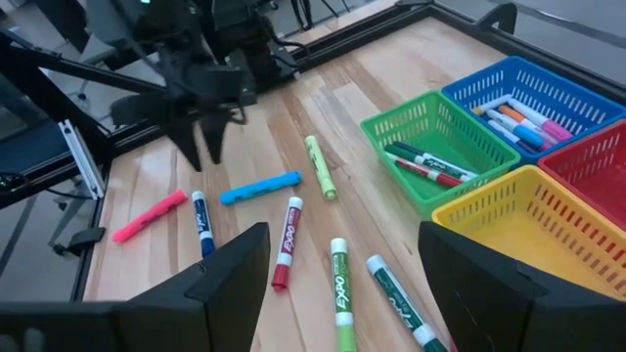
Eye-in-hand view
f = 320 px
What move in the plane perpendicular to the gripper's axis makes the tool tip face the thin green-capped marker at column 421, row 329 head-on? right by 8.2 centimeters, down by 16.3 centimeters
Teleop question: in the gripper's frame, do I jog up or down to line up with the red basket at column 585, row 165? down
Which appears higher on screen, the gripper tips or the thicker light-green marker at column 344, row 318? the gripper tips
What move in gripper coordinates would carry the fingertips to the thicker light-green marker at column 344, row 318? right by 1.8 centimeters, down by 17.2 centimeters, forward by 13.7 centimeters
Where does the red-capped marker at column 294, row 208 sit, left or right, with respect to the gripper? left
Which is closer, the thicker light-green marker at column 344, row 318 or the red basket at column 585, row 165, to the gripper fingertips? the thicker light-green marker
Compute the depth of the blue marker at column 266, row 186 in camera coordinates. about 44.5 centimeters
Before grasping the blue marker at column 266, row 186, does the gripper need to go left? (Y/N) Y
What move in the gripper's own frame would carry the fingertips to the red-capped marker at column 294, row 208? left by 3.6 centimeters, down by 12.2 centimeters, forward by 26.8 centimeters
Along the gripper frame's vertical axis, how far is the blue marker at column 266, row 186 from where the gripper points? down by 11.1 centimeters
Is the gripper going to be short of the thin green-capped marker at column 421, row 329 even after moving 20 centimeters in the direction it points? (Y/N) N
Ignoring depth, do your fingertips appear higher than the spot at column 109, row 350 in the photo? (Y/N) Y
